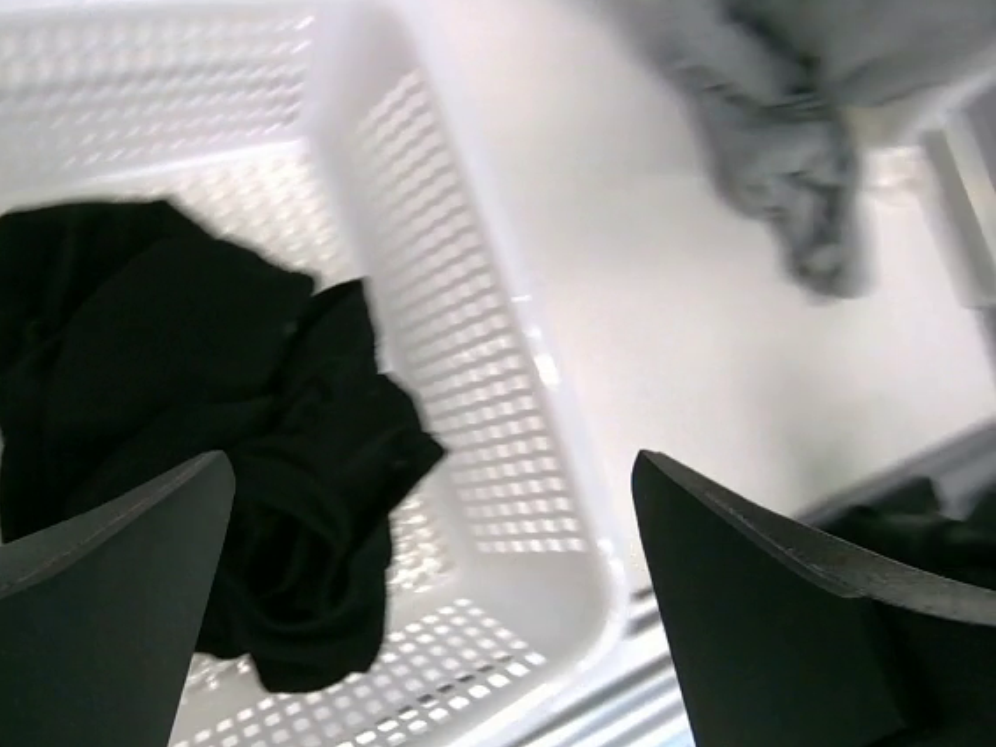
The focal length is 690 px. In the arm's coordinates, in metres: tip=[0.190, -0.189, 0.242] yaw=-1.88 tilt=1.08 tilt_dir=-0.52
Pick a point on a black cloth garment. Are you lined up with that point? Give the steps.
Black cloth garment: pixel (155, 347)
Spot straight below the gripper: (307, 478)
Offset right in the picture ≈ -0.063 m
Offset up in the picture ≈ 0.055 m
Picture right, in the arm's axes = (cos(yaw), sin(yaw)) = (cos(-1.88), sin(-1.88)) = (-0.304, -0.953)
Picture up, in the arm's axes = (-sin(yaw), cos(yaw)) = (0.953, -0.304)
Move = offset right × picture right + offset up × picture up = -0.063 × (-0.304, -0.953) + 0.055 × (0.953, -0.304) = (0.072, 0.043) m
New position = tip + move = (0.190, -0.189) + (0.072, 0.043) = (0.262, -0.146) m
Length of the move = √(0.072² + 0.043²) = 0.084 m
Lined up (within 0.02 m)? 0.084 ≥ 0.02, so no
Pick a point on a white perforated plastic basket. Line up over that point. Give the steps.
White perforated plastic basket: pixel (280, 101)
Spot straight below the gripper: (307, 478)
Offset right in the picture ≈ -0.011 m
Offset up in the picture ≈ 0.198 m
Picture right, in the arm's axes = (cos(yaw), sin(yaw)) = (cos(-1.88), sin(-1.88)) = (-0.304, -0.953)
Picture up, in the arm's axes = (-sin(yaw), cos(yaw)) = (0.953, -0.304)
Move = offset right × picture right + offset up × picture up = -0.011 × (-0.304, -0.953) + 0.198 × (0.953, -0.304) = (0.192, -0.050) m
New position = tip + move = (0.190, -0.189) + (0.192, -0.050) = (0.382, -0.239) m
Length of the move = √(0.192² + (-0.050)²) = 0.198 m
Lined up before moving (within 0.02 m)? 0.198 ≥ 0.02, so no
